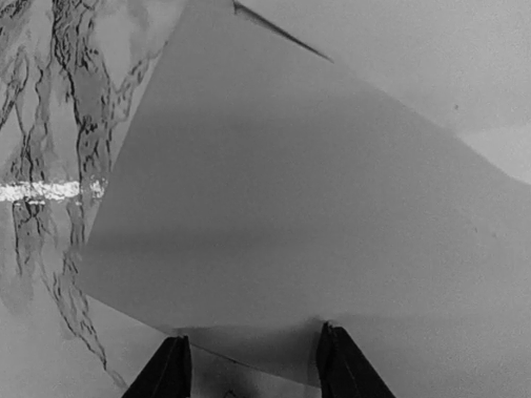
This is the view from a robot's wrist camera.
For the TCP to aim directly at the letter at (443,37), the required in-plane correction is 2.4 inches to the right and 3.2 inches up.
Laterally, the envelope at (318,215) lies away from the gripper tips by 0.7 inches to the right.
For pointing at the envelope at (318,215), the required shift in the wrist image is up.
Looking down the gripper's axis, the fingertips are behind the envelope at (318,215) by 0.8 inches.
